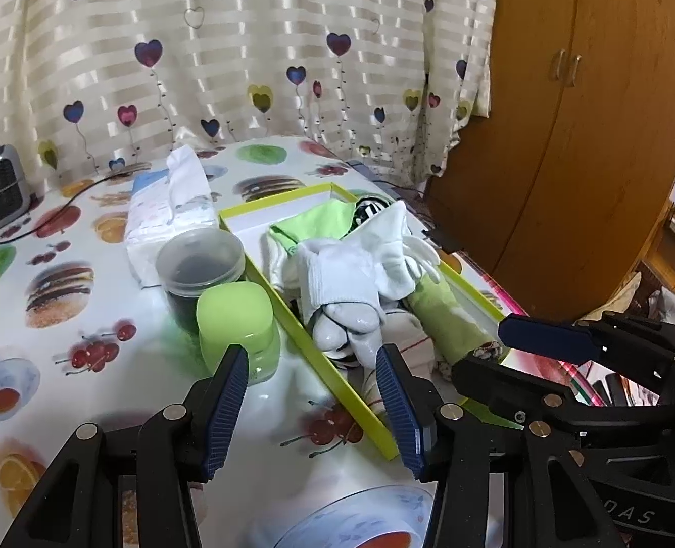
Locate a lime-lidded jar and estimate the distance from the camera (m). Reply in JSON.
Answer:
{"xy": [236, 327], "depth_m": 0.173}

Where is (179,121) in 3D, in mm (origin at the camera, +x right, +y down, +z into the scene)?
(-350, -345, 575)

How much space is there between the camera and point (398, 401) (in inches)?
3.53

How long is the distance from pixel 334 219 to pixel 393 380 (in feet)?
0.69

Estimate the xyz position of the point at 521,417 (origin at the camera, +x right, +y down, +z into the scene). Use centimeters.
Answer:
(6.8, 5.2, 9.1)

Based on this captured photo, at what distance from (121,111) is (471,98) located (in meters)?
0.96

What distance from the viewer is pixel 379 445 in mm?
180

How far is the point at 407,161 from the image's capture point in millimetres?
1014

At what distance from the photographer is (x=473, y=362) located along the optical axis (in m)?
0.12

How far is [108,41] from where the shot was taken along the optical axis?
352 millimetres

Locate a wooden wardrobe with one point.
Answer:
[564, 130]

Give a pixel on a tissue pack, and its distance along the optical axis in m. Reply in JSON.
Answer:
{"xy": [173, 211], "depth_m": 0.235}

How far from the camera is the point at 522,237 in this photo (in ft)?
2.88

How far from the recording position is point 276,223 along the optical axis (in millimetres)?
279

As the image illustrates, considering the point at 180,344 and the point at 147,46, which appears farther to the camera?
the point at 147,46

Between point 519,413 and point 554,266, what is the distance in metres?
0.94

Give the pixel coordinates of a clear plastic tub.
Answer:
(200,261)

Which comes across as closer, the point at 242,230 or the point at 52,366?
the point at 52,366

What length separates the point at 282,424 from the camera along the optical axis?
19.1cm

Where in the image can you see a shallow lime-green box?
(284,319)

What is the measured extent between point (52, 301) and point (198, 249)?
0.19 metres

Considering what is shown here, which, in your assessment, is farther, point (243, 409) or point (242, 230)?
point (242, 230)
